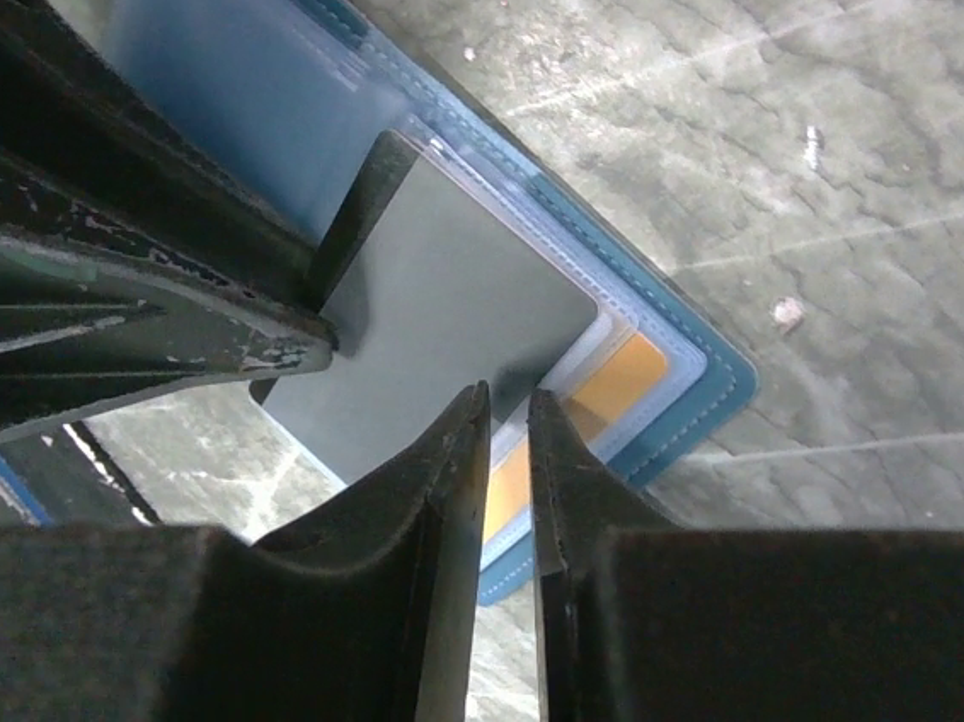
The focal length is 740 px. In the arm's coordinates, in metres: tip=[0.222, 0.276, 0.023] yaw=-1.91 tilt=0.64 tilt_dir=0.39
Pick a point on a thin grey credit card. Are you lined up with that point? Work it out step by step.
Thin grey credit card: pixel (453, 309)
Spot straight below the gripper: (535, 374)
Gap right in the image ≈ -0.016 m
Gap up in the image ≈ 0.015 m
Image right, in the arm's axes = (cos(yaw), sin(yaw)) = (cos(-1.91), sin(-1.91)) = (-0.333, -0.943)
Image up, in the arm's axes = (-sin(yaw), cos(yaw)) = (0.943, -0.333)
Move = gap right × image right + gap up × image up = -0.016 × (-0.333, -0.943) + 0.015 × (0.943, -0.333) = (0.019, 0.010) m
New position = tip + move = (0.222, 0.276) + (0.019, 0.010) = (0.241, 0.286) m
Length of the move = √(0.019² + 0.010²) = 0.021 m
Lined up (within 0.02 m)? 0.021 ≥ 0.02, so no
